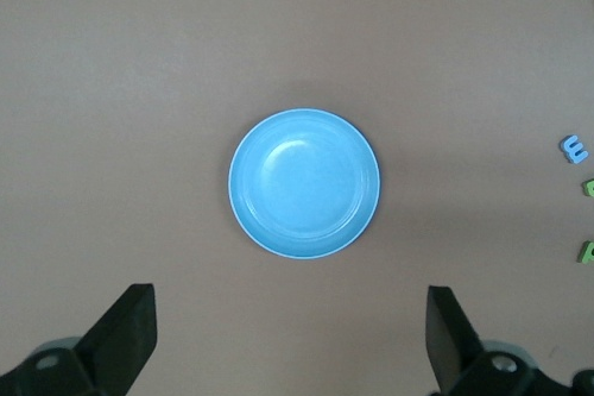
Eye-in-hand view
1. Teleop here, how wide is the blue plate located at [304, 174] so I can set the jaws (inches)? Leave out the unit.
8
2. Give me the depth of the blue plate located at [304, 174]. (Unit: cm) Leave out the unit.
63
